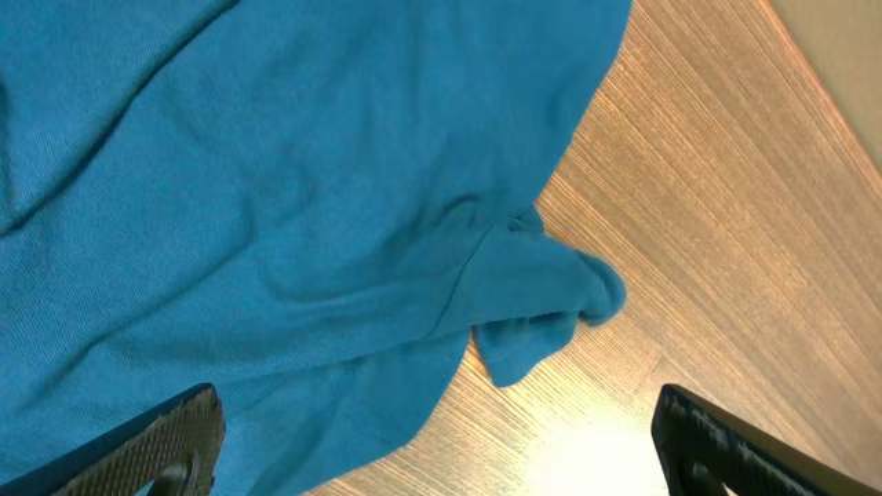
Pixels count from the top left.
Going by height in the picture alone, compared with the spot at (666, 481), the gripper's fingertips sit higher.
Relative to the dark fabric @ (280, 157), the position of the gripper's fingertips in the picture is lower.
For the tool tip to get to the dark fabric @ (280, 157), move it 7.6 cm to the left, 1.8 cm up and 13.8 cm forward.
